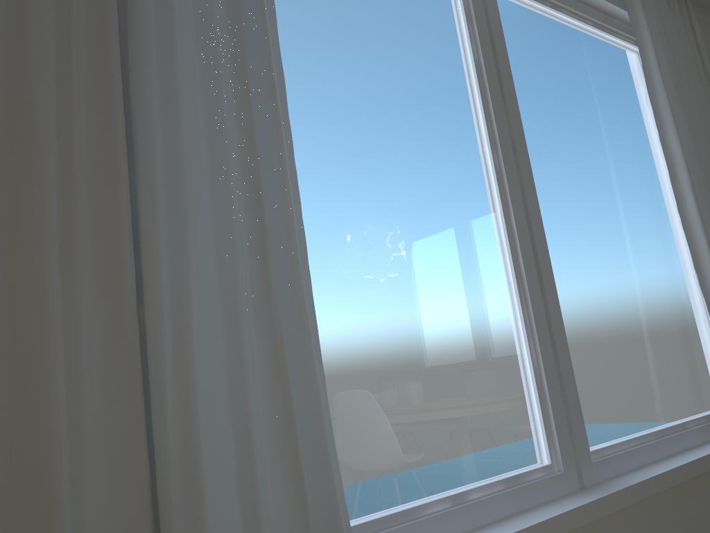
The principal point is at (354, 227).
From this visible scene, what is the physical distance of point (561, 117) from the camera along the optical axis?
245 centimetres

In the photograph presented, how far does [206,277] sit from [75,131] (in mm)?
345

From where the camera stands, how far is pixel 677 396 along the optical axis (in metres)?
2.41

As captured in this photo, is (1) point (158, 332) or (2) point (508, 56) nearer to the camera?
(1) point (158, 332)

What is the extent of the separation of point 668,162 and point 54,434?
8.51 feet

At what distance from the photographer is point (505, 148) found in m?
2.10

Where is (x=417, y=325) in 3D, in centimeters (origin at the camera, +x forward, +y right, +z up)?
(168, 17, -27)

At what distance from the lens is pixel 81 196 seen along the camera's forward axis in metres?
1.06

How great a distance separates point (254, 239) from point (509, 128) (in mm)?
1266

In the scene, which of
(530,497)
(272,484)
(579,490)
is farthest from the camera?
(579,490)

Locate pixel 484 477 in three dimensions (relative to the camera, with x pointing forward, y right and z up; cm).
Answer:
(168, 35, -68)

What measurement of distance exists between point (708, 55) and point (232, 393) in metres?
3.42

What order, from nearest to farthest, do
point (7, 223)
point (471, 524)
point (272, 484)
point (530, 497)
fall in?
point (7, 223) < point (272, 484) < point (471, 524) < point (530, 497)

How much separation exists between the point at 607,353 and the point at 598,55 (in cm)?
138

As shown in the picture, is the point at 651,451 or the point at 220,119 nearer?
the point at 220,119

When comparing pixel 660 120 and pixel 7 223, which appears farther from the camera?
pixel 660 120

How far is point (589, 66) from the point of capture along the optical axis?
272 cm

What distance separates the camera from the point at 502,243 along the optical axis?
2.01m

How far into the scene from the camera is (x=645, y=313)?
2440 mm

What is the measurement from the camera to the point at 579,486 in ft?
6.21

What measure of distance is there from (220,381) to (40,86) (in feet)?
1.97

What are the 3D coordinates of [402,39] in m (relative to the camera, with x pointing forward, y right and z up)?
(1.98, 0.15, 0.60)

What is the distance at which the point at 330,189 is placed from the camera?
1628 millimetres
